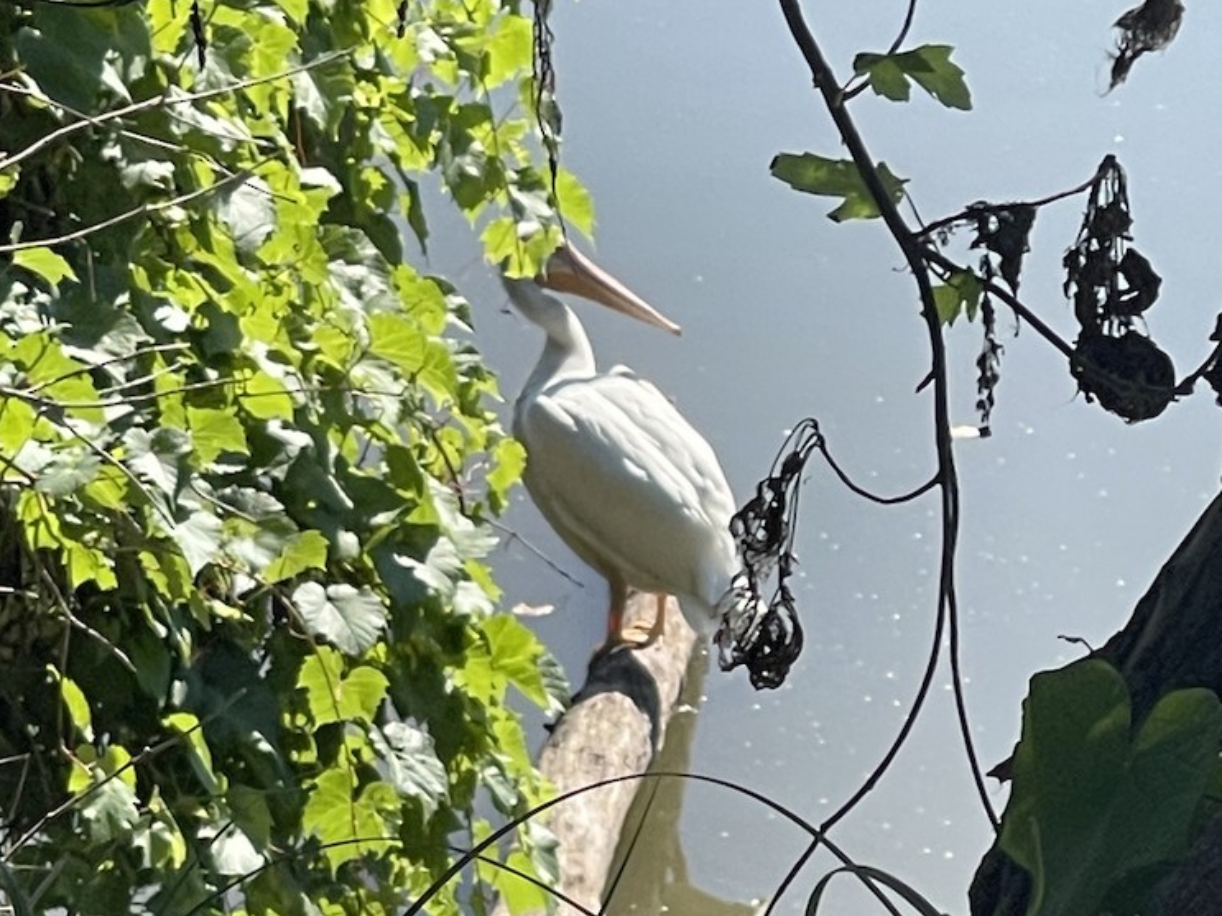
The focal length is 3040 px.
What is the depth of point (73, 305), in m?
3.078
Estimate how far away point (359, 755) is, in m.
3.198
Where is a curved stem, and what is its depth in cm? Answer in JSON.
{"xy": [888, 216], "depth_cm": 240.1}
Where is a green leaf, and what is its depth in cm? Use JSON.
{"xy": [836, 183], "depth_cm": 248.6}
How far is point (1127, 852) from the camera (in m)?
2.324
